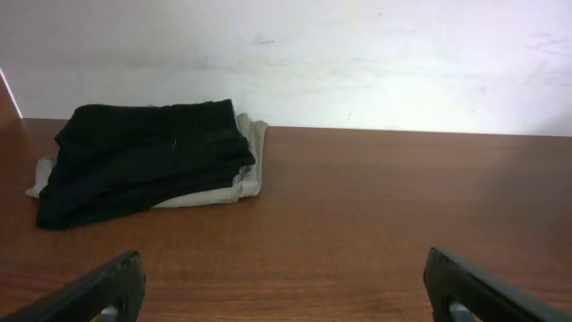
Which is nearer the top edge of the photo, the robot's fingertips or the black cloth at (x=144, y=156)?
the black cloth at (x=144, y=156)
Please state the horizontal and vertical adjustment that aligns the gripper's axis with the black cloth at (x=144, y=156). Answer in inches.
7.8 to the left; 3.9 down
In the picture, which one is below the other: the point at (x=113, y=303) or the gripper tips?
the point at (x=113, y=303)
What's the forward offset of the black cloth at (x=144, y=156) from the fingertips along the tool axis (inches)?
11.6
